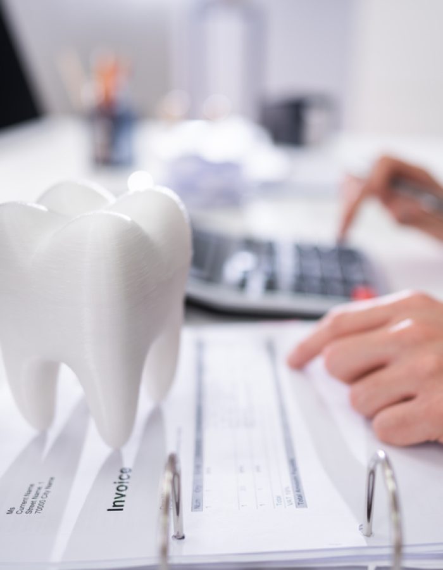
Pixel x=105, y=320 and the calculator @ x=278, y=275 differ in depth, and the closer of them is pixel x=105, y=320.
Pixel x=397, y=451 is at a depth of 0.494 metres.
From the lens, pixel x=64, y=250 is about 0.449 metres away.
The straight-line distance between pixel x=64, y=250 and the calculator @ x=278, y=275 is 0.261 metres.
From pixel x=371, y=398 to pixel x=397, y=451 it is 0.035 metres.
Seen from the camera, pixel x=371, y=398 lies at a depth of 0.514 metres.
